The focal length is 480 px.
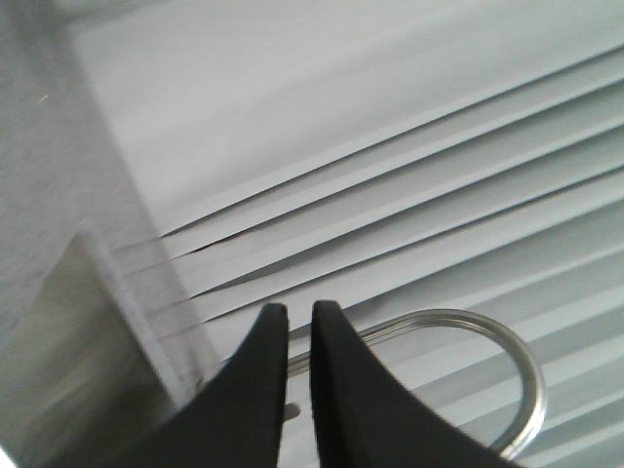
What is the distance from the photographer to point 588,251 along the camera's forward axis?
2.514ft

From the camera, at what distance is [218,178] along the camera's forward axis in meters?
0.658

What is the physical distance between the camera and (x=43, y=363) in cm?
38.5

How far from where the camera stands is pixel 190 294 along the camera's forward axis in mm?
728

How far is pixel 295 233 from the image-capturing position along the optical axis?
708mm

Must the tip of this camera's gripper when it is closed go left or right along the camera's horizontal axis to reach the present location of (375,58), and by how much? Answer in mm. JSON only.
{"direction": "right", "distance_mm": 97}

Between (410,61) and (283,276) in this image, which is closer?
(410,61)

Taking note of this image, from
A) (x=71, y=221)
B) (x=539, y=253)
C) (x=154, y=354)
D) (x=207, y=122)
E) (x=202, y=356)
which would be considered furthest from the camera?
(x=539, y=253)

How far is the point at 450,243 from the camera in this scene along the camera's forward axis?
0.731 m

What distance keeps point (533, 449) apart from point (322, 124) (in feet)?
2.430

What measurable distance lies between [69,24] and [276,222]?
13.94 inches

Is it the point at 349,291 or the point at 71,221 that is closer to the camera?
the point at 71,221

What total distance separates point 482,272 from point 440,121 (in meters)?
0.253

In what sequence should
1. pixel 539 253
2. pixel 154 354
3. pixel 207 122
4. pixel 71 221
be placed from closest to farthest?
pixel 71 221 → pixel 154 354 → pixel 207 122 → pixel 539 253

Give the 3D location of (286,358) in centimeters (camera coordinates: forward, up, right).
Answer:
(11.2, -3.4, -0.3)

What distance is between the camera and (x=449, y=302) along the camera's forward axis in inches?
30.13

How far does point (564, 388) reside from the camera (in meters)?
0.860

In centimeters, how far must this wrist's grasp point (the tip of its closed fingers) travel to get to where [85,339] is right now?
40.9

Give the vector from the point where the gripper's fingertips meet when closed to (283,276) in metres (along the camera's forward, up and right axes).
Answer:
(0.612, -0.069, -0.027)

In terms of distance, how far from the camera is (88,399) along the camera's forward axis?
18.77 inches

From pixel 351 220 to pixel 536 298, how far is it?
0.343m

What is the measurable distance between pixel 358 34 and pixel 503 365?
564mm

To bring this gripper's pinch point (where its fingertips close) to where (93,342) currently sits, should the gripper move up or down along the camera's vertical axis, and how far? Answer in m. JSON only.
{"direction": "down", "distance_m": 0.099}

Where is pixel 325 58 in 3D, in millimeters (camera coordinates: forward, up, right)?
(617, 195, 31)

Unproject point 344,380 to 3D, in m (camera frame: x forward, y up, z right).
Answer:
(0.104, -0.036, 0.009)

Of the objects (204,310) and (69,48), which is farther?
(204,310)

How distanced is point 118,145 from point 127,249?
0.142 meters
